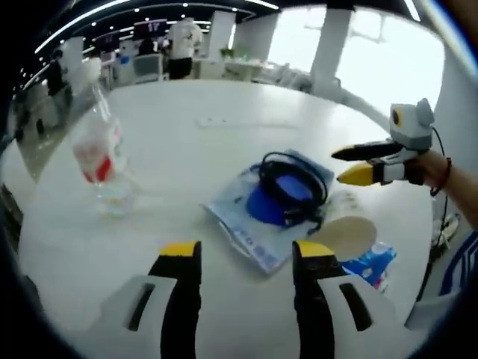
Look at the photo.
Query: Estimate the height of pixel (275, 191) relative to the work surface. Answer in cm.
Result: 2.5cm
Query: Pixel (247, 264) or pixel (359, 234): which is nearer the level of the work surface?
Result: Pixel (247, 264)
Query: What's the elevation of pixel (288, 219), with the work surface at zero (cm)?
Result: 1.8cm
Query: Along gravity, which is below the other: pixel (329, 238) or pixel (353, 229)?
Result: Pixel (329, 238)
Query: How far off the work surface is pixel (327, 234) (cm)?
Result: 4.0cm
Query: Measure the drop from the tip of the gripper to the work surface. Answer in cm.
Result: 4.4cm
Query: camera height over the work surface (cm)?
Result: 16.5cm
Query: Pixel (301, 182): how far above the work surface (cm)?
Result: 1.7cm
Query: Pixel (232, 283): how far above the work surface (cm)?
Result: 0.0cm
